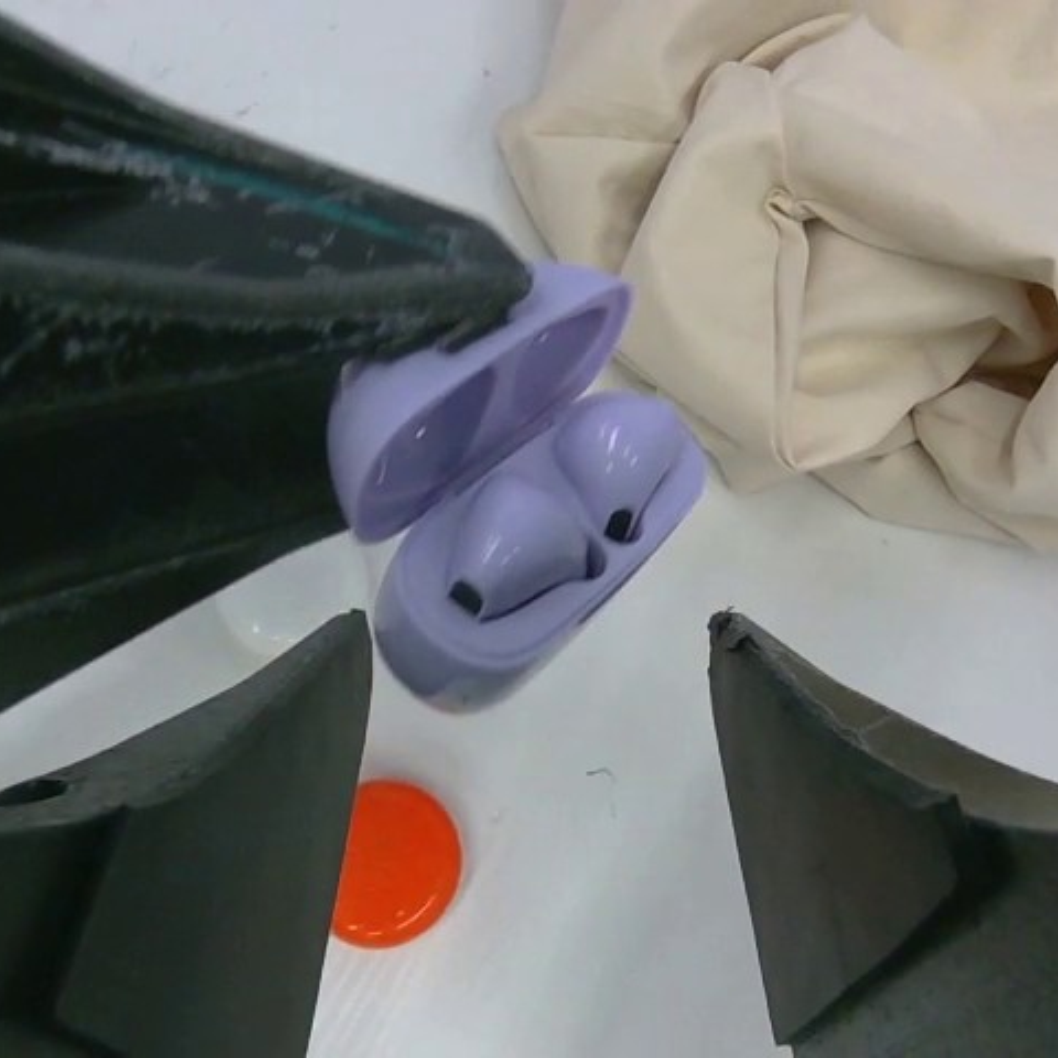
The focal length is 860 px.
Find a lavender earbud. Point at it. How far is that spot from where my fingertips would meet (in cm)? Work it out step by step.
Where the fingertips would meet: pixel (540, 629), depth ≈ 14.9 cm
Lavender earbud: pixel (618, 450), depth ≈ 10.1 cm
Ahead = object depth - fingertip depth = 10.1 - 14.9 = -4.8 cm
Right of the fingertips ≈ 1.0 cm
Down from the fingertips ≈ -2.6 cm
Distance = √(ahead² + right² + down²) = √((-4.8)² + 1.0² + (-2.6)²) = 5.5 cm
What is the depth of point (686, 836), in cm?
29.7
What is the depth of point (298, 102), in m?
0.37
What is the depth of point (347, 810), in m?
0.13
